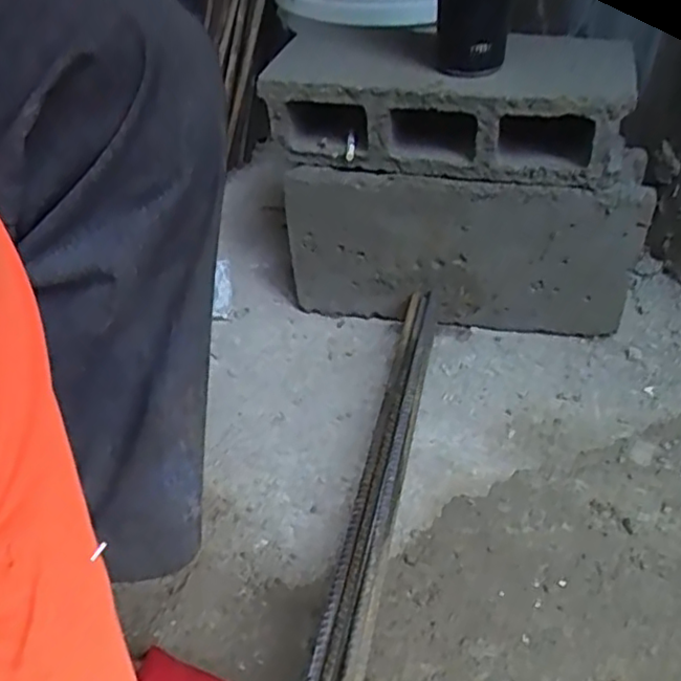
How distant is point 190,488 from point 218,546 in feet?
0.889

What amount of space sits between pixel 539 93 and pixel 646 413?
14.53 inches

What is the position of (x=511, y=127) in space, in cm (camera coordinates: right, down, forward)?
(18.8, -23.4, 75.6)

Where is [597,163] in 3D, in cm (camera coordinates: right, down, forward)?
(29.0, -19.9, 77.8)

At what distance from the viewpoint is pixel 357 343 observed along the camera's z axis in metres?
0.874

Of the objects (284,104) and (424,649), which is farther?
(284,104)

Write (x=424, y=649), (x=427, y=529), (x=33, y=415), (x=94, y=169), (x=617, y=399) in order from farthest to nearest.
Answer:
(x=617, y=399), (x=427, y=529), (x=424, y=649), (x=94, y=169), (x=33, y=415)

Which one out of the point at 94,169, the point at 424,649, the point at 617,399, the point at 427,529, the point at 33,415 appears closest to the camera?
the point at 33,415

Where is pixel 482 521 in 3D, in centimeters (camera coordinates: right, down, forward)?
(13.8, 17.6, 67.2)

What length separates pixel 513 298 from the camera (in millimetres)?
843

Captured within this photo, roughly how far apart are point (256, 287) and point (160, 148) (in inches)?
26.87

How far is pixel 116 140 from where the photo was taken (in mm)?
279

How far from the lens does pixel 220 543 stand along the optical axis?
653mm

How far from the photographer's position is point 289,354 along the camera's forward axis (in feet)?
2.852

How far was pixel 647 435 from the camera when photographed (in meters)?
0.730

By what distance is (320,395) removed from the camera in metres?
0.810

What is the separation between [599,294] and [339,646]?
52.5 cm

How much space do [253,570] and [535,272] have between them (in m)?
0.461

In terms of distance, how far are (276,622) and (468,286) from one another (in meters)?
0.458

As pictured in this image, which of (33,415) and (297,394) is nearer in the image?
(33,415)

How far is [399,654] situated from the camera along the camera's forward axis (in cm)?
57.5

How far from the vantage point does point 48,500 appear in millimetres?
253

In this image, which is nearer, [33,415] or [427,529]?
[33,415]
